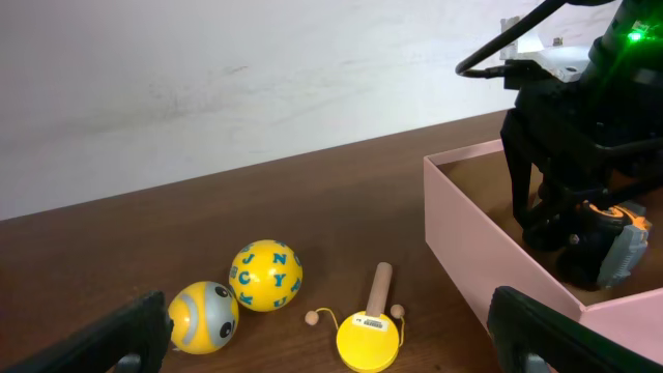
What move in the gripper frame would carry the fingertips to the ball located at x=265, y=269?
Left 2.2 inches; down 4.5 inches; forward 6.0 inches
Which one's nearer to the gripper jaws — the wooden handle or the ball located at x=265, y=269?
The ball
